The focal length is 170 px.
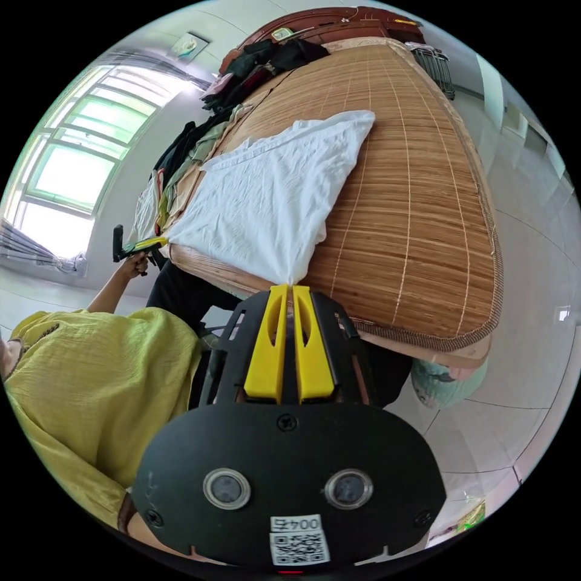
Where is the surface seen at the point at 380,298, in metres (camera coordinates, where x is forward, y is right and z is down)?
(0.156, 0.089, 0.003)

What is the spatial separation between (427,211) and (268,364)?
226mm

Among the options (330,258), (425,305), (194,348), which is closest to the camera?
(425,305)

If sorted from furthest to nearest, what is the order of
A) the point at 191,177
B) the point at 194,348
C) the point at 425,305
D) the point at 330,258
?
the point at 191,177 > the point at 194,348 > the point at 330,258 > the point at 425,305

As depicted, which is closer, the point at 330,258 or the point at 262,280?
the point at 330,258

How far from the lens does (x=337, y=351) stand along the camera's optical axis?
0.073 metres

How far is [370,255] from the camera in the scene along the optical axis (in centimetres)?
16.5

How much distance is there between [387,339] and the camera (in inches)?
6.14

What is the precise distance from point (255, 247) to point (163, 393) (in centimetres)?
31.4

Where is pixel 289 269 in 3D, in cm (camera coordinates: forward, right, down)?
(18.0, -0.3, -2.8)

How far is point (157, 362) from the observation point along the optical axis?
0.253 metres

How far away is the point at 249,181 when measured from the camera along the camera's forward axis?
344mm

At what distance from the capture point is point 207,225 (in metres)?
0.360

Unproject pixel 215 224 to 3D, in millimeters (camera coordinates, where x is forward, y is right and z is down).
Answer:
(340, -175, -159)

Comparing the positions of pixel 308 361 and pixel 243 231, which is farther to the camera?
pixel 243 231

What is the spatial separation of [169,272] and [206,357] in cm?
37.6

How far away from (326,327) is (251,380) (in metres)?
0.045

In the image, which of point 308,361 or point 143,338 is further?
point 143,338

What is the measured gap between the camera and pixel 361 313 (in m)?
0.167

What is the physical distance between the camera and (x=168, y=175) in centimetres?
61.4

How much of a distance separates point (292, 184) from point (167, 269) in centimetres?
54.1

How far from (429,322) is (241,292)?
26.7cm

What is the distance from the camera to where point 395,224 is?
0.527ft
